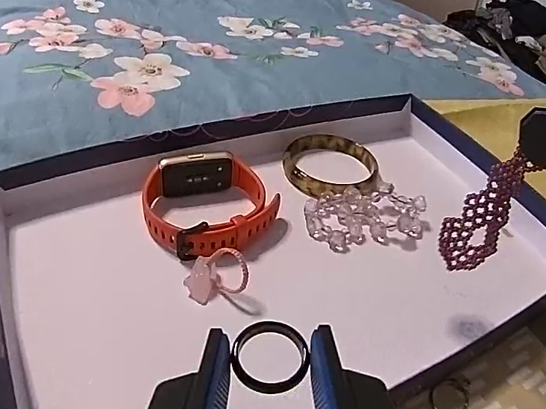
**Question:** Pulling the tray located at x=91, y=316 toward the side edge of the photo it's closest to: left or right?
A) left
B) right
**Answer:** A

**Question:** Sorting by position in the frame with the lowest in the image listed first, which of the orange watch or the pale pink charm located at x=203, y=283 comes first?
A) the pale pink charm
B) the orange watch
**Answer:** A

